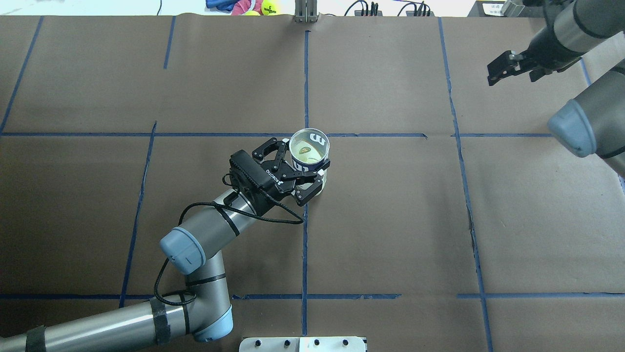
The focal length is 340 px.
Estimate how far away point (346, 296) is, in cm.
75.9
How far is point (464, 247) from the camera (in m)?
0.794
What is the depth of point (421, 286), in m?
0.766
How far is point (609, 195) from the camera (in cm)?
84.5
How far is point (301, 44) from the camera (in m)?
0.996
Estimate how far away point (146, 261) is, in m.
0.780
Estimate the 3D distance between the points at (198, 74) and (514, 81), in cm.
89.2
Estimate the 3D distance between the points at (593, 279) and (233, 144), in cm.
90.7
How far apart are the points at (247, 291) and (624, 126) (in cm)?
71.3
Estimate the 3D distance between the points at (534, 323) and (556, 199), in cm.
30.6
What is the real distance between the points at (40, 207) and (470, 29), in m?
1.256
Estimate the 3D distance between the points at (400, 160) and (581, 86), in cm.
58.0
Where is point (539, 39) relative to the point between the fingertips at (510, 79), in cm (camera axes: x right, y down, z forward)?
-3.0, -2.8, -13.6
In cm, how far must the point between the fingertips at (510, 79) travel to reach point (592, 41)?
20.6
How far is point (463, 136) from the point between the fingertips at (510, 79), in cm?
20.8
